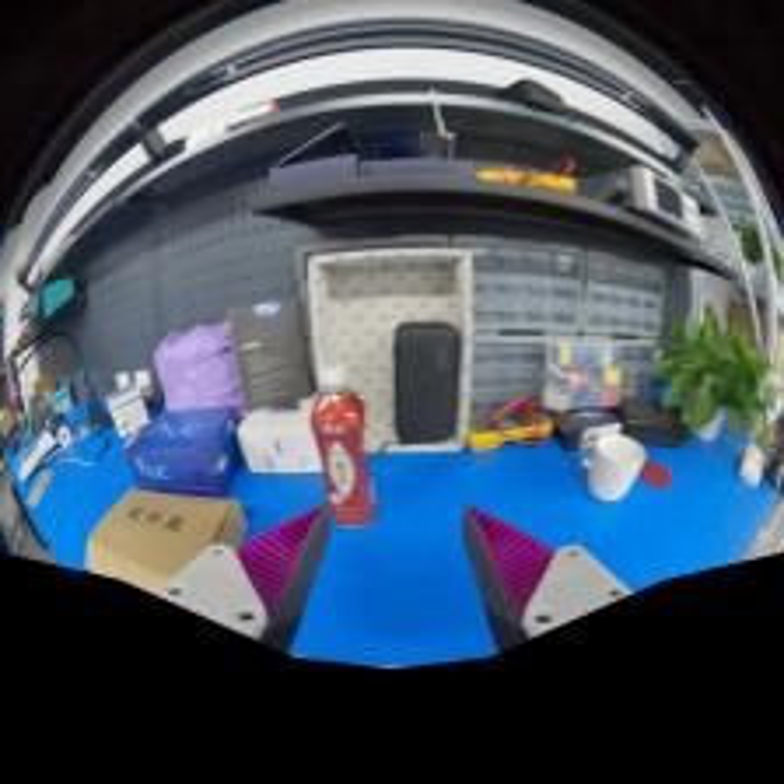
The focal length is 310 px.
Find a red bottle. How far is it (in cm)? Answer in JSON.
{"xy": [341, 453], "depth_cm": 33.5}
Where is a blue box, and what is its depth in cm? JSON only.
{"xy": [187, 453], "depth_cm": 38.2}
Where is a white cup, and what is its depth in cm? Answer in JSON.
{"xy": [617, 463], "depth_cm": 33.1}
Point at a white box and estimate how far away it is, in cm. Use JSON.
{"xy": [281, 439], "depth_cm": 48.7}
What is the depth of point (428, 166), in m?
0.417
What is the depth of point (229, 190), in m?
0.589
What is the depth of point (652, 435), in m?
0.463
